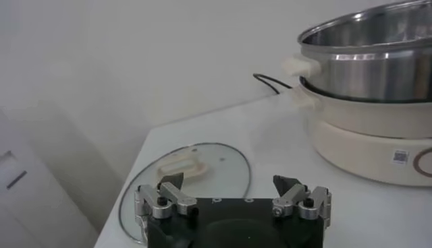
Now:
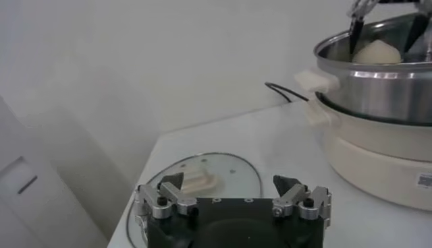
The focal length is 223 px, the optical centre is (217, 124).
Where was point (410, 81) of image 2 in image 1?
[386, 61]
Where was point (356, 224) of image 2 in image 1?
[339, 201]
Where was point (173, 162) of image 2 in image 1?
[164, 154]
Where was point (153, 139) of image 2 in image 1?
[144, 133]
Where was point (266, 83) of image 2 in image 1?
[254, 75]
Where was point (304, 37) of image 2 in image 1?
[291, 28]
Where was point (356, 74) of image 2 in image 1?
[337, 58]
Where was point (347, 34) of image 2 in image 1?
[329, 24]
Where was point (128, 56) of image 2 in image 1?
[116, 48]
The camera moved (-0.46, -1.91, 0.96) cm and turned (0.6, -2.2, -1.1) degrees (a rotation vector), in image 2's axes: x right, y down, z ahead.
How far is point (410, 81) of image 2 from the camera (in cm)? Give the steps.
In image 1: (386, 61)
Lens distortion: small
Without the rotation = (386, 61) rotated by (-0.6, 2.2, 1.1) degrees = (401, 65)
Parallax in y = 65 - 81 = -16 px
Pixels from centre = 65 - 124 = -59 px
Depth = (focal length * move down - pixels from centre * move ahead) / parallax = (223 * (-1.91) - (-59) * 0.96) / (-16) = (-425.93 - (-56.64)) / (-16) = -369.29 / (-16) = 23.1 cm
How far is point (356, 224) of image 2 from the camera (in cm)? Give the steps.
In image 1: (339, 201)
Lens distortion: small
Without the rotation = (339, 201) rotated by (-0.6, 2.2, 1.1) degrees = (349, 208)
Parallax in y = 208 - 224 = -16 px
Pixels from centre = 208 - 124 = 84 px
Depth = (focal length * move down - pixels from centre * move ahead) / parallax = (223 * (-1.91) - 84 * 0.96) / (-16) = (-425.93 - 80.64) / (-16) = -506.57 / (-16) = 31.7 cm
